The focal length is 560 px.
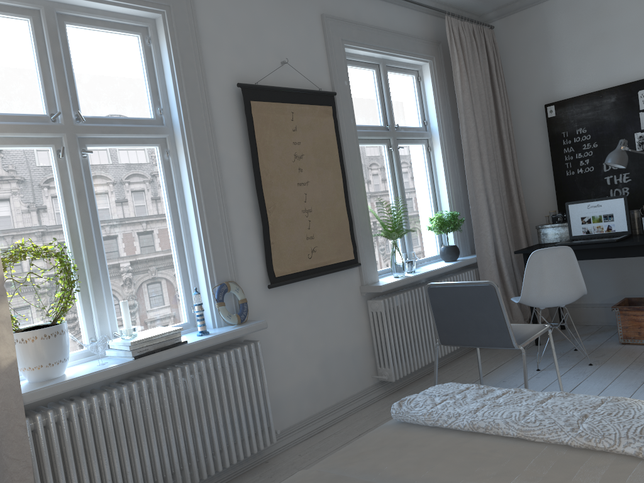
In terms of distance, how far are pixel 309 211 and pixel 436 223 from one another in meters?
1.39

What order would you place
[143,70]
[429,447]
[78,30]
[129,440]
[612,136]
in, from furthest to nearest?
[612,136] > [143,70] > [78,30] > [129,440] > [429,447]

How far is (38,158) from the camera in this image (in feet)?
7.94

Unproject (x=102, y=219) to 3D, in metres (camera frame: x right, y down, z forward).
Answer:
(-1.03, -0.15, 2.60)

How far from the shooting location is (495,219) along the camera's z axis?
14.7 feet

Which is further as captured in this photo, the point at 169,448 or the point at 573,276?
the point at 573,276

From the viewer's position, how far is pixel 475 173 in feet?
14.6

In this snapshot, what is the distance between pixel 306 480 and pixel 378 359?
2316 millimetres

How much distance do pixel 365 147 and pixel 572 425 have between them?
291 centimetres

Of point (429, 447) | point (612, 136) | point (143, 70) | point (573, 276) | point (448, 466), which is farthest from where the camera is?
point (612, 136)

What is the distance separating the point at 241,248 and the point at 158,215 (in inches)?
18.6

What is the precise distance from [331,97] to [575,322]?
2.97m

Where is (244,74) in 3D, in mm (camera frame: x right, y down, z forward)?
(-434, -991, 3117)

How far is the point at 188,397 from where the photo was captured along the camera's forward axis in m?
2.59

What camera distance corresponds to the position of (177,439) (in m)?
2.54

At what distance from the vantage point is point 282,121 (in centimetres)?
323

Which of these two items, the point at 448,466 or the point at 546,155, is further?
the point at 546,155

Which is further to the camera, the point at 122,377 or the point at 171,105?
the point at 171,105

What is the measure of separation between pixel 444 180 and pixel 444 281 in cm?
88

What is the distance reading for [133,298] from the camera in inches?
106

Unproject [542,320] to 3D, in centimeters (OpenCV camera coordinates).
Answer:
(190, 59, 481)

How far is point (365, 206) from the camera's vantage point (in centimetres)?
375

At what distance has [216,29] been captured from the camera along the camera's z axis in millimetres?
2998
